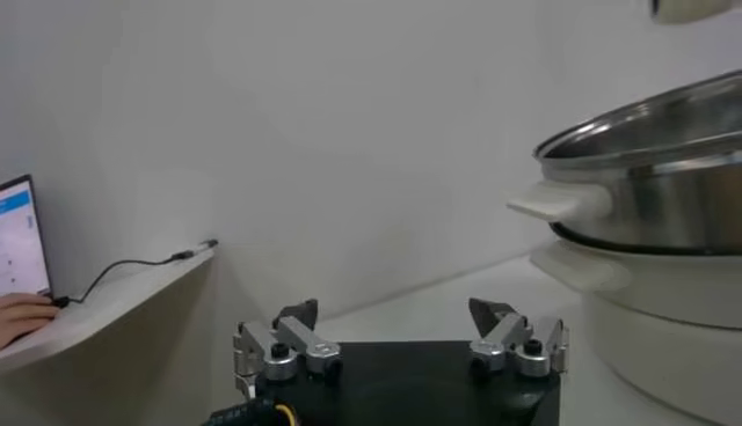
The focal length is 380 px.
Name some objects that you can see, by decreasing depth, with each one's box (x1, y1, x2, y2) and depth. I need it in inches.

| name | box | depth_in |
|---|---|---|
| laptop | [0, 175, 52, 298] | 26.9 |
| white electric pot | [583, 295, 742, 425] | 10.3 |
| white electric pot | [531, 240, 742, 329] | 9.5 |

